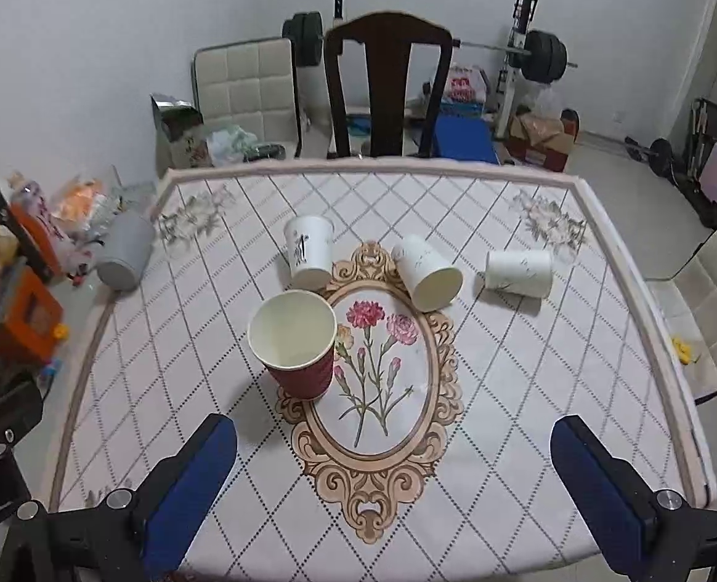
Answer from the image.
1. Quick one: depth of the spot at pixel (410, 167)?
70.5 cm
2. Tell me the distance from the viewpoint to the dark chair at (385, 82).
113.4 cm
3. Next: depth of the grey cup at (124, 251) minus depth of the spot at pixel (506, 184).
-18.4 cm
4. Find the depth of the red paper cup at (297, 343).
37.0 cm
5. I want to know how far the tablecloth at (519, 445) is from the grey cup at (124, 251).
59.8 cm
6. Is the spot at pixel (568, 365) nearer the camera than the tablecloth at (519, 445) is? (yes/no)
no
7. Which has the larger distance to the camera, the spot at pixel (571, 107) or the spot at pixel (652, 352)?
the spot at pixel (571, 107)
